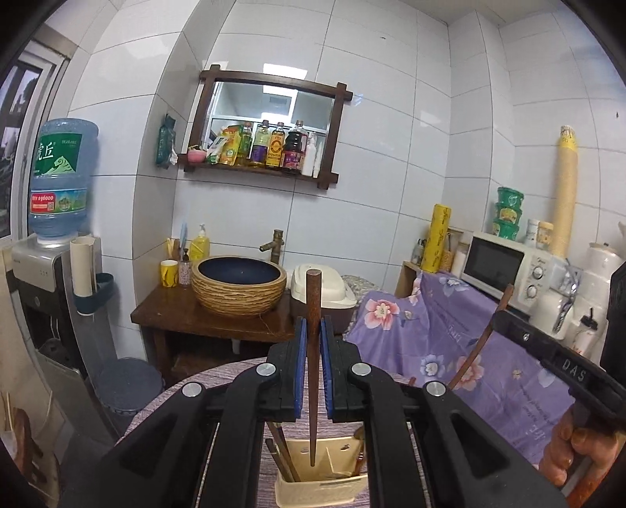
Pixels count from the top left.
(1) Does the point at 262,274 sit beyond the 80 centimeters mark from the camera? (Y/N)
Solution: Y
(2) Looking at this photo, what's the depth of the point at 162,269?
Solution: 92.0 centimeters
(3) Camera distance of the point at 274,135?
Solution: 95.8 centimeters
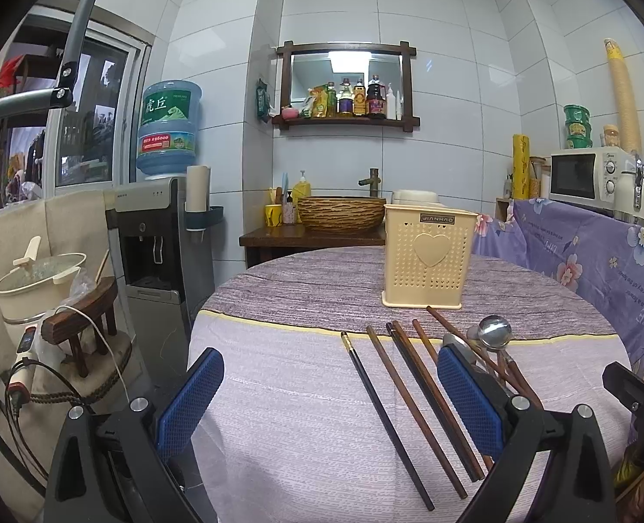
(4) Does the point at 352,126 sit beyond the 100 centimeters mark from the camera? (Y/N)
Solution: Y
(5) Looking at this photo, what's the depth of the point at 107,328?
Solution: 44.6 centimeters
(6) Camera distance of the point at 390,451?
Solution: 15.6 centimeters
